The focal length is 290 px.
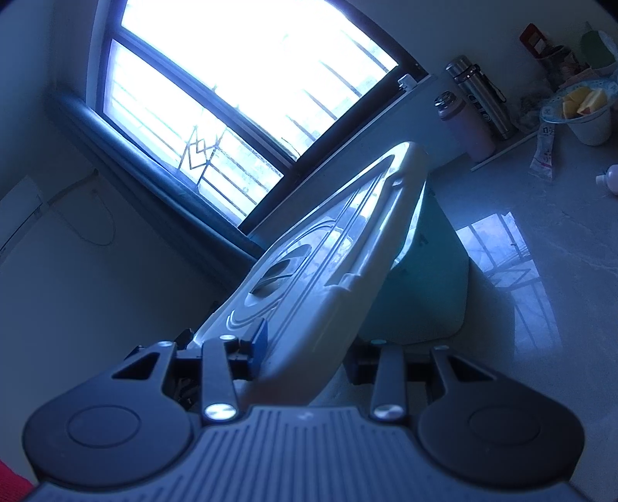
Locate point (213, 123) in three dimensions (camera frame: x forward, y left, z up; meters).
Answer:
(1.207, 0.437, 0.648)

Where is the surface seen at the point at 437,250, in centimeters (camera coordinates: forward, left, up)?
(33.9, -16.7, 1.3)

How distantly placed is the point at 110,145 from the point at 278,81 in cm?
92.9

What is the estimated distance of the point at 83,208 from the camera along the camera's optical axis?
154.8 centimetres

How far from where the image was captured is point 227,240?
1.376 meters

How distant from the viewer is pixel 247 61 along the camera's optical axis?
36.31 inches

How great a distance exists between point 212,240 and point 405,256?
47.94 inches

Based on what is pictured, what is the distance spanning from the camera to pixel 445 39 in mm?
482

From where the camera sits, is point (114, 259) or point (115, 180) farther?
point (114, 259)

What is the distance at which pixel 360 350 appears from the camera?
98 millimetres

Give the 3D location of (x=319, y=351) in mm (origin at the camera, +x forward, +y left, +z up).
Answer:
(98, -5, -32)

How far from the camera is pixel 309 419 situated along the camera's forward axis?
0.174 feet

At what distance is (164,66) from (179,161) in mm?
642

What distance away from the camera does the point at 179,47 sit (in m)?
0.923

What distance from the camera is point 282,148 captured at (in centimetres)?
116.9

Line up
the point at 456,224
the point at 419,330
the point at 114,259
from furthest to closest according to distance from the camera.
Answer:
the point at 114,259 > the point at 456,224 > the point at 419,330

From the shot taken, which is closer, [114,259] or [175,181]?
[175,181]

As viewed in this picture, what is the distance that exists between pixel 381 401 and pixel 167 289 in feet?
6.418

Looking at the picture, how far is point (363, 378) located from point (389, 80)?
0.931 meters

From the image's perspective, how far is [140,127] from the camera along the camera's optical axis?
1390 mm

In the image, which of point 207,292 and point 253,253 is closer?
point 253,253

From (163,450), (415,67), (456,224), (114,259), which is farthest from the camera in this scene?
(114,259)

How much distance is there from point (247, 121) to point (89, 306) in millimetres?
1447
